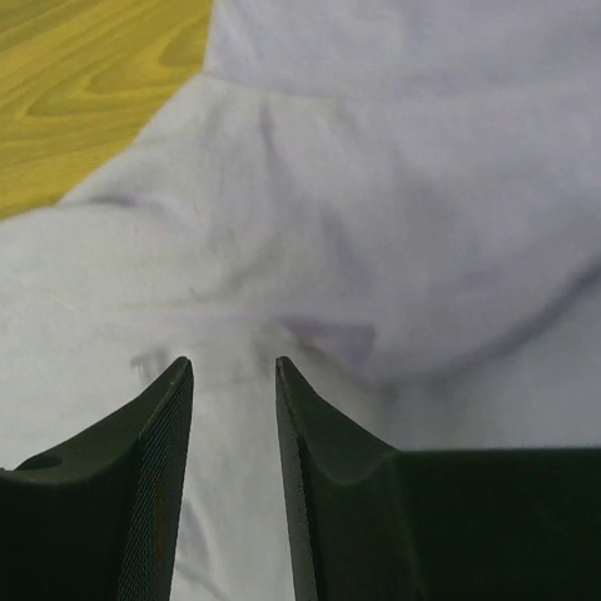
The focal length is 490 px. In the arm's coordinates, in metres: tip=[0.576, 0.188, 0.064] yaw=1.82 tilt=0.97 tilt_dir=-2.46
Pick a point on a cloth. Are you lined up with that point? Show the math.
Cloth: pixel (388, 193)
Where the gripper would land if it went straight down: (291, 353)
Error right in the picture ≈ 0.037 m
Error up in the picture ≈ 0.056 m
Picture right, in the arm's axes = (cos(yaw), sin(yaw)) = (cos(1.82), sin(1.82)) = (-0.247, 0.969)
Picture up, in the arm's axes = (-sin(yaw), cos(yaw)) = (-0.969, -0.247)
Move = error right * picture right + error up * picture up = 0.037 * (-0.247, 0.969) + 0.056 * (-0.969, -0.247) = (-0.063, 0.022) m
Goal = tip + move = (0.576, 0.188) + (-0.063, 0.022) = (0.513, 0.210) m
Length of the move = sqrt((-0.063)^2 + 0.022^2) = 0.067 m
Lined up (within 0.02 m)? 0.067 >= 0.02, so no
